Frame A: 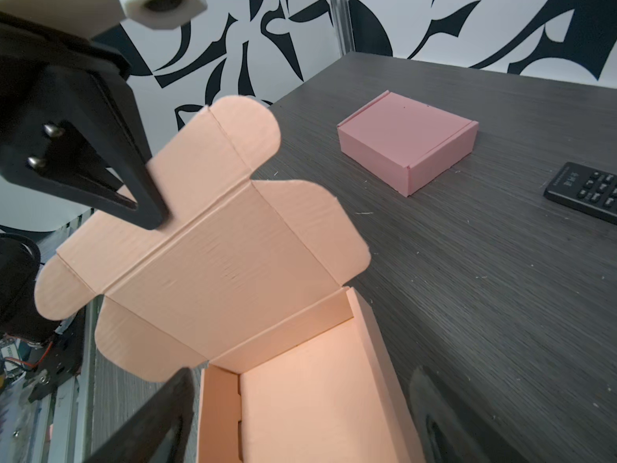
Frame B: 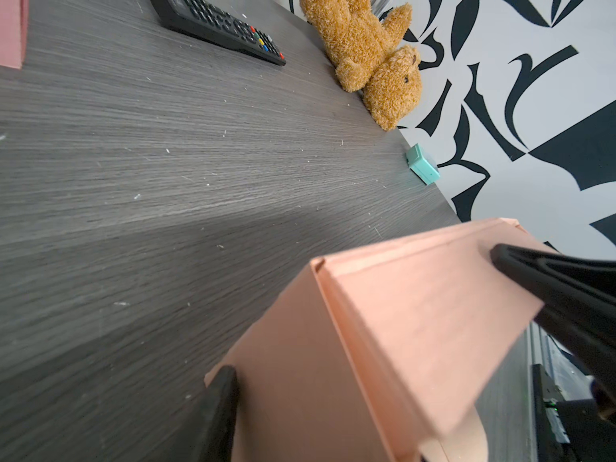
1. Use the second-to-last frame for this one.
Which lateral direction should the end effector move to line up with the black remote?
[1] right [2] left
[1]
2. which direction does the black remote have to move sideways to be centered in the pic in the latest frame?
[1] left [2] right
[2]
